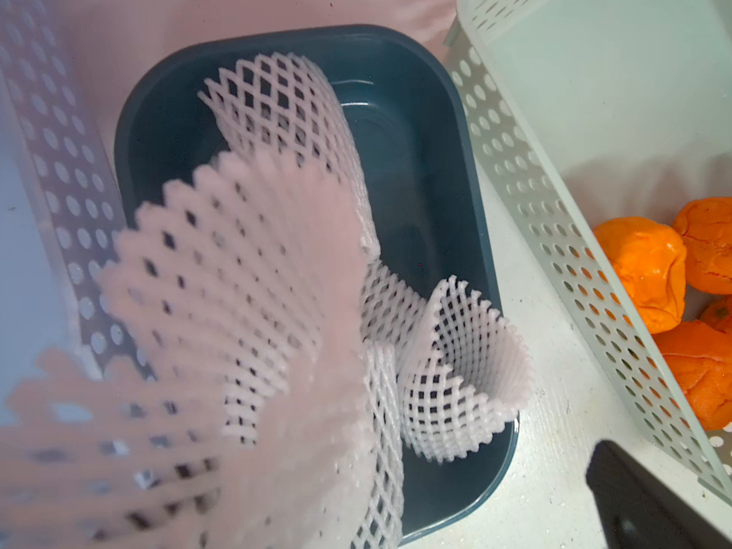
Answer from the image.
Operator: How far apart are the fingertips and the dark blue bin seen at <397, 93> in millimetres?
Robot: 191 mm
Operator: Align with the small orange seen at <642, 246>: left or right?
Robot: right
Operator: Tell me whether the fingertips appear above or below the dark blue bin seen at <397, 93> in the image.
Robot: below
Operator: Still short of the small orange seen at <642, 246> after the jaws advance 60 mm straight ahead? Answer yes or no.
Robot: yes
